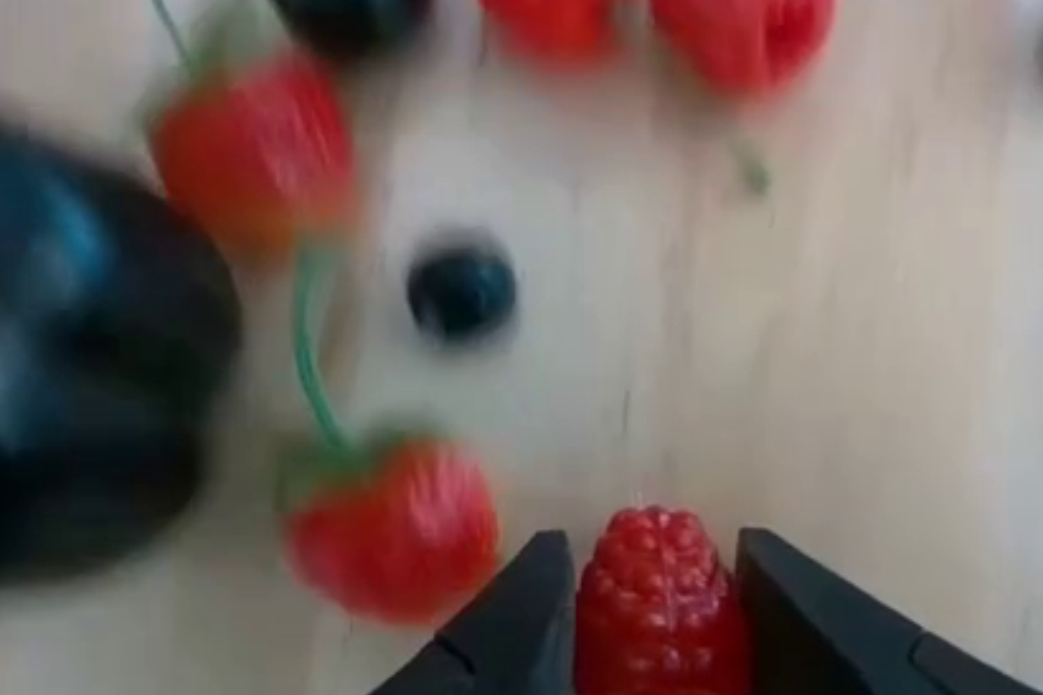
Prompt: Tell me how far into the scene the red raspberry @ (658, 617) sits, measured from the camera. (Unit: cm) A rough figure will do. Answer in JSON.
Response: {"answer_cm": 10}

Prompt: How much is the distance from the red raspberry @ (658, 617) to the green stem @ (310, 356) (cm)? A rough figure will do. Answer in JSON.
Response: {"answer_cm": 6}

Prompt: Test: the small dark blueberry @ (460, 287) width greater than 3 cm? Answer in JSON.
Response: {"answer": false}

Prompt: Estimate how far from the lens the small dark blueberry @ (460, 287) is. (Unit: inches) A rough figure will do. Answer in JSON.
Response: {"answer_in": 4}

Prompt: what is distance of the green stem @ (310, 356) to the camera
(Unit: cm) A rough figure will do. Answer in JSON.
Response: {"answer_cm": 12}

